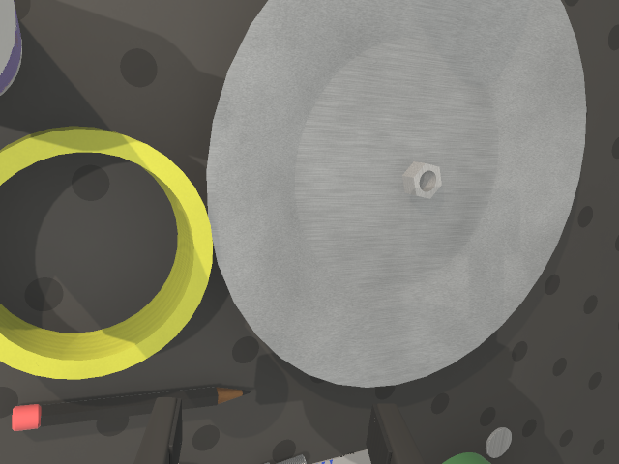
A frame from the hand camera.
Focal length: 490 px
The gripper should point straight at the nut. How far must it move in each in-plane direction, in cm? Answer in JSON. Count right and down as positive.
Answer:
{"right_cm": 8.3, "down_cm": -2.5}
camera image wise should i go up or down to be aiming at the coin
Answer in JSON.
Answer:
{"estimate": "down"}
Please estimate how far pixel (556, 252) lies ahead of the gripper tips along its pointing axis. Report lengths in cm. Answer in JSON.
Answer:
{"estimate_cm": 17.9}
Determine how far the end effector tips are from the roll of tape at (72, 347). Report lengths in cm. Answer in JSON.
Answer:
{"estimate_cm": 9.4}
